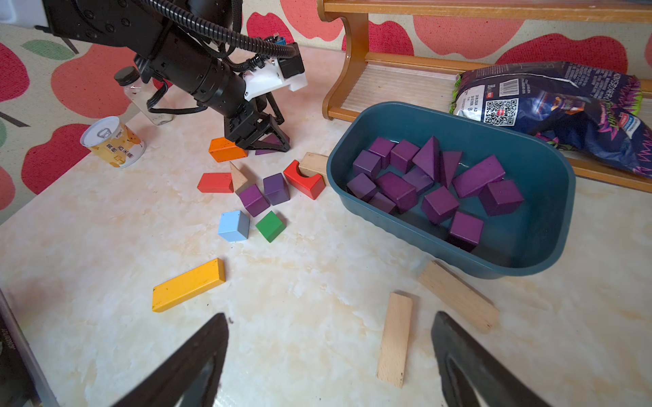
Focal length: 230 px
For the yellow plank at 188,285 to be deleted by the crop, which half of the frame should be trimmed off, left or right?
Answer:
left
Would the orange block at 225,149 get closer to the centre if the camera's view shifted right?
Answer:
no
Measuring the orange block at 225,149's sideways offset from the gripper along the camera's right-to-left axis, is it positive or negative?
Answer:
positive
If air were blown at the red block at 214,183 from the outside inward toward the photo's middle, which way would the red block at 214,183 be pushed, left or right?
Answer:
right
